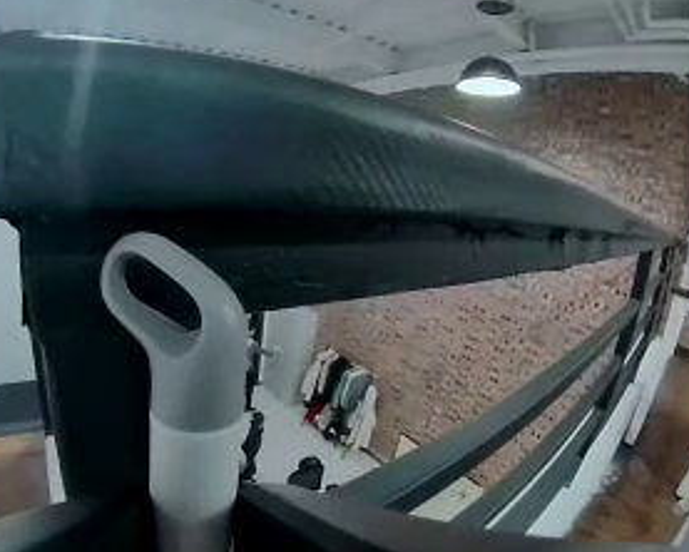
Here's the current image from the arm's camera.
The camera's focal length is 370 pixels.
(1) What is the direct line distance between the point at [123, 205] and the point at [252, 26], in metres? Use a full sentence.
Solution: A string stretched from the point at [123, 205] to the point at [252, 26] would measure 5.061 m.
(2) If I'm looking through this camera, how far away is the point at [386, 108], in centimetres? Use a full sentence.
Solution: In camera coordinates, the point at [386, 108] has a depth of 15.6 cm.
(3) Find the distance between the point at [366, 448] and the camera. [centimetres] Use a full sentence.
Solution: From the viewpoint of this photo, the point at [366, 448] is 663.0 cm away.
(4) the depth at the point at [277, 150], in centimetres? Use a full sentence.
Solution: The camera is separated from the point at [277, 150] by 12.0 cm.
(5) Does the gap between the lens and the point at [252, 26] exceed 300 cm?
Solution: Yes
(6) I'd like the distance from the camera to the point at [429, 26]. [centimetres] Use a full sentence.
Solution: The point at [429, 26] is at a depth of 484.7 cm.
